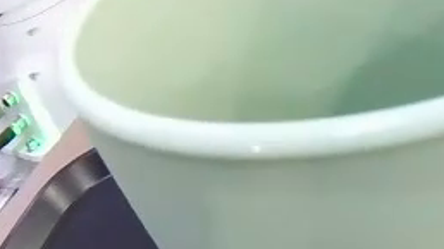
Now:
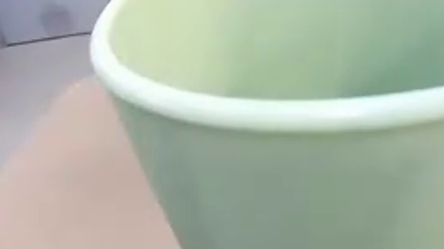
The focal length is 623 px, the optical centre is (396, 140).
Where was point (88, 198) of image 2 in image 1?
hidden
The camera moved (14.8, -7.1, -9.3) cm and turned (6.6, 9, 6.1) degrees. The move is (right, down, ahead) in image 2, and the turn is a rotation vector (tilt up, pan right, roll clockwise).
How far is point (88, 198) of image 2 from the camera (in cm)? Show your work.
In image 1: hidden, so can't triangulate
Depth by eye ≈ 50.5 cm
